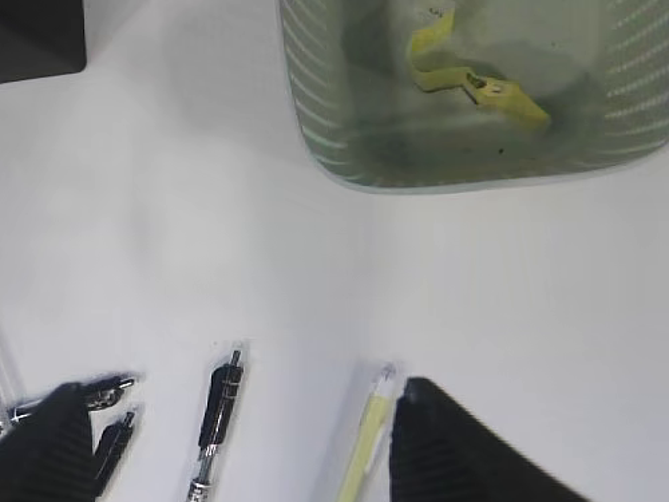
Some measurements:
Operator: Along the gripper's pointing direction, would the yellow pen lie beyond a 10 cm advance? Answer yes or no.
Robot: yes
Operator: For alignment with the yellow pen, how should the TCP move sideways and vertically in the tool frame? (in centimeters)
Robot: The move is 7.6 cm right and 12.8 cm down.
